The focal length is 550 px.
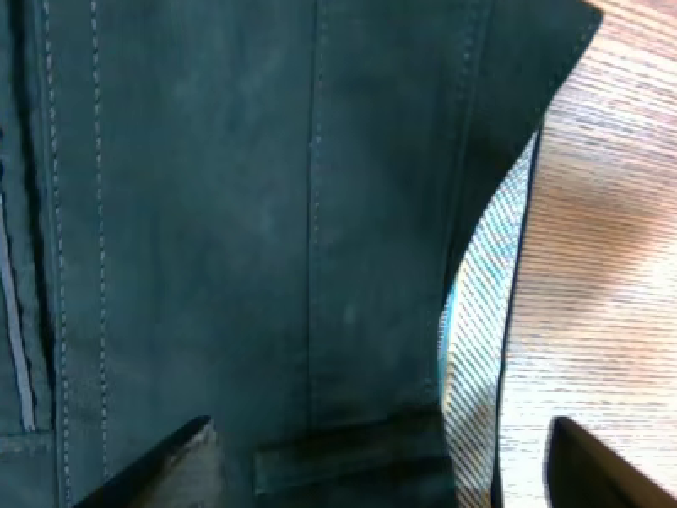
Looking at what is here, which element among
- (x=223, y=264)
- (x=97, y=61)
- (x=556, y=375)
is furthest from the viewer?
(x=556, y=375)

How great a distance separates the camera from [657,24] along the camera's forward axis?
0.556 feet

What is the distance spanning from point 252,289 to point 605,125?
12.7 centimetres

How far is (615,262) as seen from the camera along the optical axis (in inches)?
7.70

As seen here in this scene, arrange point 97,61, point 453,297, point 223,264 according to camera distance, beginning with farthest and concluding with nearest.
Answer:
point 453,297 → point 223,264 → point 97,61

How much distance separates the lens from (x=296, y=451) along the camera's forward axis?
181mm

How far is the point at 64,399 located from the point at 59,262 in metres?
0.040

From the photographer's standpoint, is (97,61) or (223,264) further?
(223,264)

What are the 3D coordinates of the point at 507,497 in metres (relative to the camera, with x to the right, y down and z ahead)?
(0.069, 0.100, 0.219)

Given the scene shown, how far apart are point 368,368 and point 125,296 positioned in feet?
0.250

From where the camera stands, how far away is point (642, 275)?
201 mm

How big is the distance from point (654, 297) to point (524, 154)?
3.55 inches

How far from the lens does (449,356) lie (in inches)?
7.30

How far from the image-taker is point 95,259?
14.9 cm

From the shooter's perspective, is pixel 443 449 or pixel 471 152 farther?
pixel 443 449

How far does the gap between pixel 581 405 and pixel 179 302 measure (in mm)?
160

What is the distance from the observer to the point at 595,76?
6.68 inches

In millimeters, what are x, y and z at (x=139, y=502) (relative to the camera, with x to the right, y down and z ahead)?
(-24, 30, 68)

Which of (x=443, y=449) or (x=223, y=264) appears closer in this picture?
(x=223, y=264)

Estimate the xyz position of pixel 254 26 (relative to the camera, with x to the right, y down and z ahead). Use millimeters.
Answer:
(-21, -58, 141)

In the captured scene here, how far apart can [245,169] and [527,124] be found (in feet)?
0.287

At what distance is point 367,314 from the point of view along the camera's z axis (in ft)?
0.565

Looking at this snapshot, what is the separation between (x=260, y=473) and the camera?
18.0cm
